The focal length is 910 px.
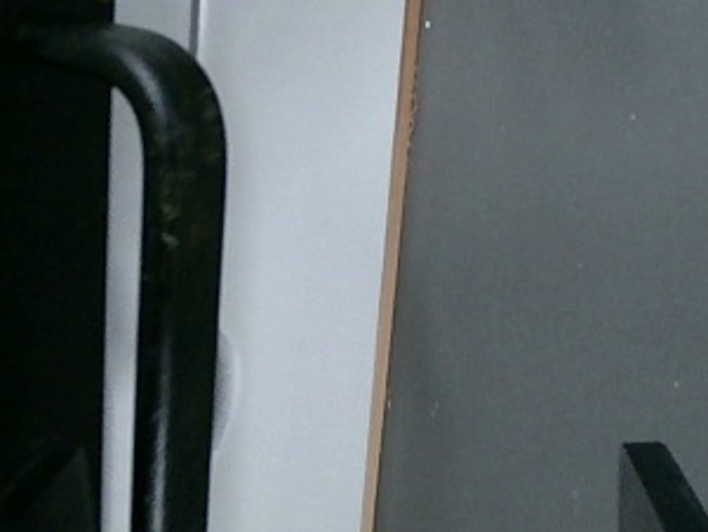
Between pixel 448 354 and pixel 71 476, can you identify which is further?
pixel 448 354

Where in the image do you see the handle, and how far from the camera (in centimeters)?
(161,363), 13.9 centimeters

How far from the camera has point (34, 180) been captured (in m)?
0.147

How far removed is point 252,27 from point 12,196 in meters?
0.074

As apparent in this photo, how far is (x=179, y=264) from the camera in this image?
0.444 ft

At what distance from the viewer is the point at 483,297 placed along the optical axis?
0.969 feet

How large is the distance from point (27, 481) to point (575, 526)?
203mm

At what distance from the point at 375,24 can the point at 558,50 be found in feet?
0.186

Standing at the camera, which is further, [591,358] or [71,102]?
[591,358]

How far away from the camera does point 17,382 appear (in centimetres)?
15.4

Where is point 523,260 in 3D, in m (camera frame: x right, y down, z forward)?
(0.053, -0.002, 0.286)

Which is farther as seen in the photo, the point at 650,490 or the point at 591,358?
the point at 591,358

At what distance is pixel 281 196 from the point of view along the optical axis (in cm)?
22.6

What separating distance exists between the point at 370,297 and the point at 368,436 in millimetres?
52

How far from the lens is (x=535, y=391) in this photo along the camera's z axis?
0.295m

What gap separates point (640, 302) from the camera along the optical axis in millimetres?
272

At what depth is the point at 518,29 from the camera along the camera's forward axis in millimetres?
268

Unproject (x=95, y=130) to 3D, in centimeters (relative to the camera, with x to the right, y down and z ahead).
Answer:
(-4.4, -2.3, 15.6)
